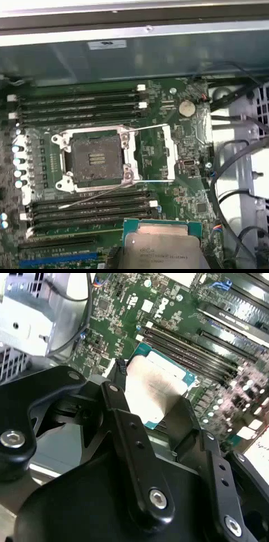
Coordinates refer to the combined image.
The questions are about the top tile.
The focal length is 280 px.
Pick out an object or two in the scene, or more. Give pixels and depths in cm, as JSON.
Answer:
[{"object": "cpu", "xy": [157, 267], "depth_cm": 15.0}, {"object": "empty socket", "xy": [94, 161], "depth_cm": 32.9}]

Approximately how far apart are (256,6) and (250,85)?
0.171 m

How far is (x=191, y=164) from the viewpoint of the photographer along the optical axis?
1.099 ft

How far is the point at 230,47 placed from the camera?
0.244m

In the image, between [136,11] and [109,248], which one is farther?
[109,248]

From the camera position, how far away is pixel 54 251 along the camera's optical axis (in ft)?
1.055

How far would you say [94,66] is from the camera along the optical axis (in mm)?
284

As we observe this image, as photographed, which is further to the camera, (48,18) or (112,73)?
(112,73)

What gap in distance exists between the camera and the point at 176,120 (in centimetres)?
33.8

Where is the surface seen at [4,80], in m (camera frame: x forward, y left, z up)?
(0.303, 0.139, 0.057)

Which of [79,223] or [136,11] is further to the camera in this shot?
[79,223]

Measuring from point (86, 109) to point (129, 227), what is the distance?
20.3 centimetres

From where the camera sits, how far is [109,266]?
12.7 cm

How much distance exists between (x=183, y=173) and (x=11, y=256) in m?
0.229

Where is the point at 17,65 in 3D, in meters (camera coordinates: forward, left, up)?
(0.262, 0.109, 0.064)

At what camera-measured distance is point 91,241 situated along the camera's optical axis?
0.324 m

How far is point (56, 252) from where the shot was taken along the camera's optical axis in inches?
12.65

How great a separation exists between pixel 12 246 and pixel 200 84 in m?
0.300
